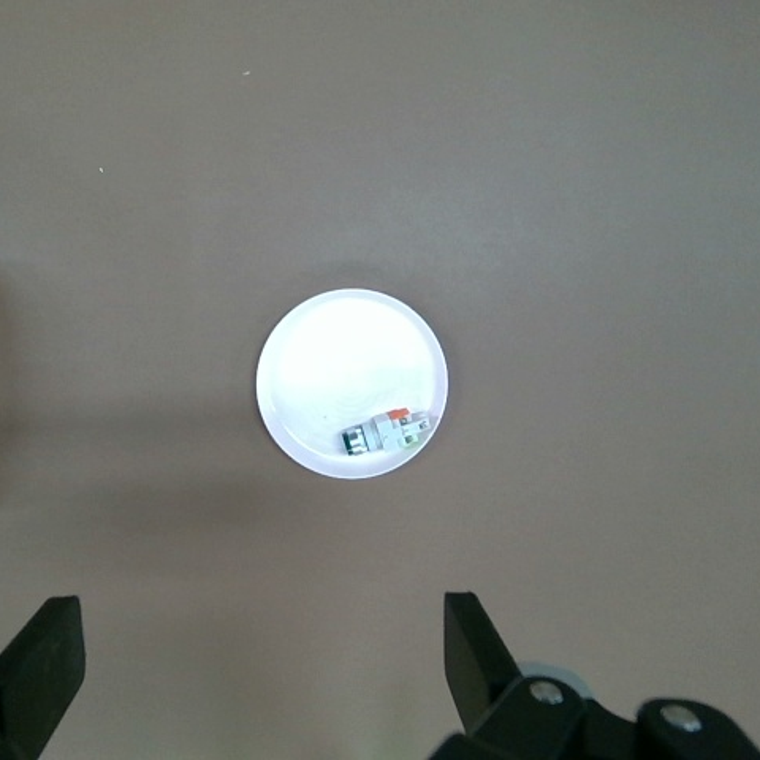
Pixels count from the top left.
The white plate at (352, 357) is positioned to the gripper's right.
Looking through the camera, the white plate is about 59.8 centimetres away.
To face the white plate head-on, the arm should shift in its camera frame up.
